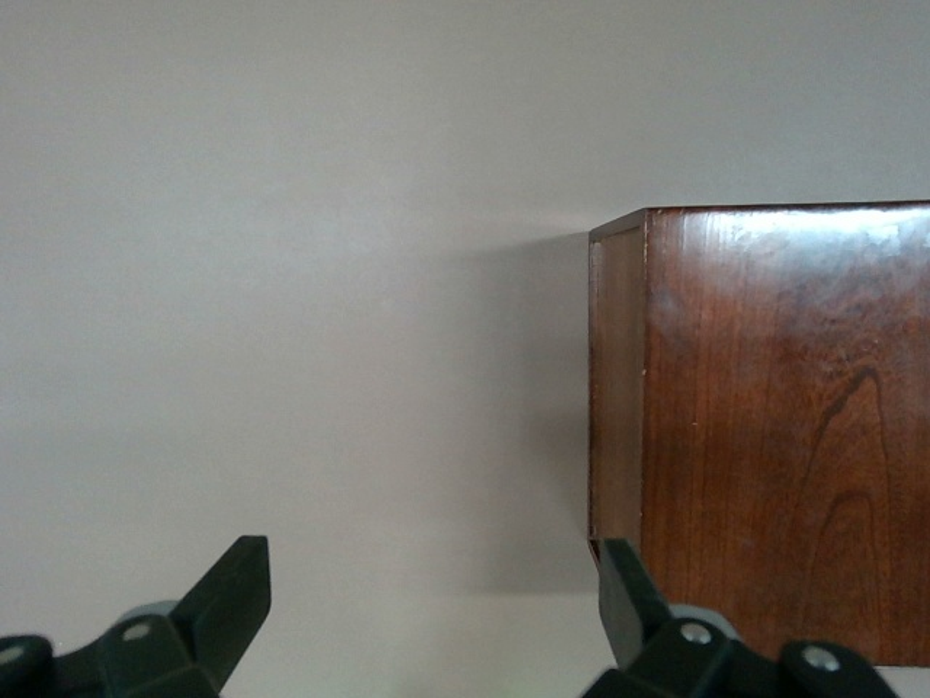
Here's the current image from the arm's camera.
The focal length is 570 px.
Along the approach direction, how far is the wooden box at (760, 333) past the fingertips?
23.0cm
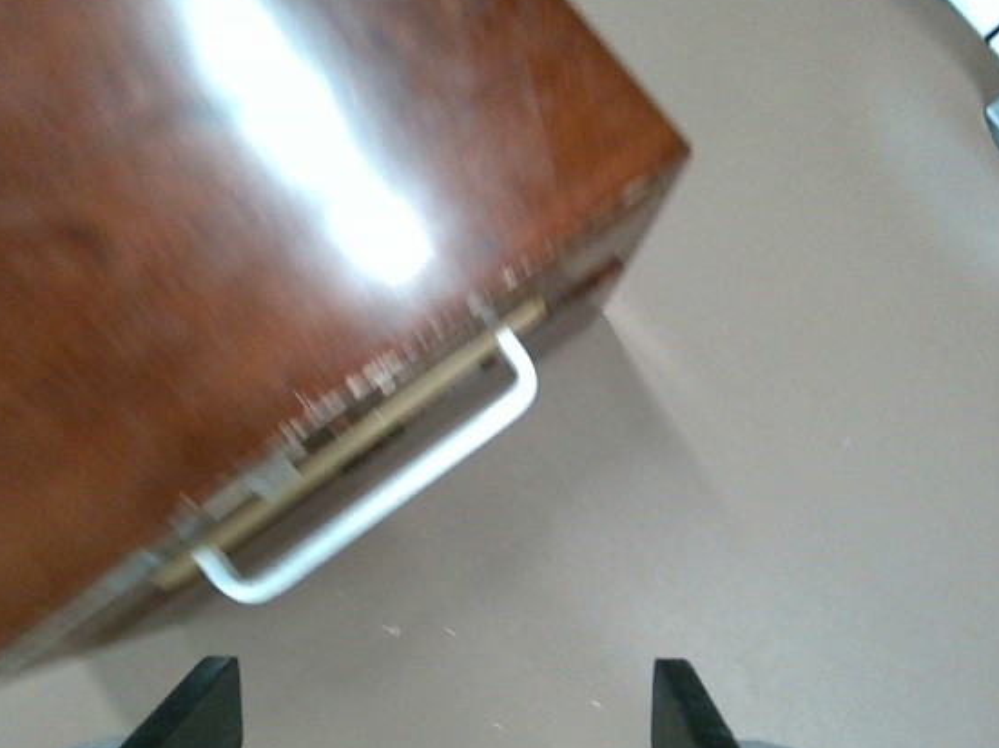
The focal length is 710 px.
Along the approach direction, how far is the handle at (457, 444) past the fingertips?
15.1cm
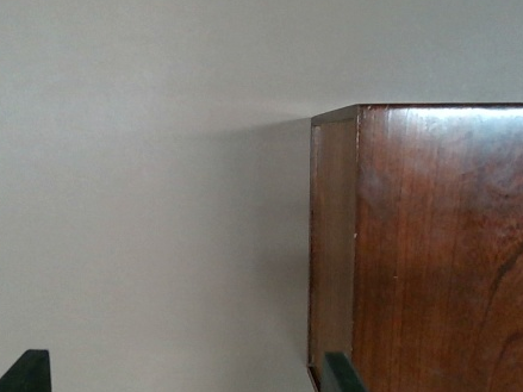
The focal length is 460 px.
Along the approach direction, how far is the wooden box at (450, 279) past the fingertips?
24.0cm
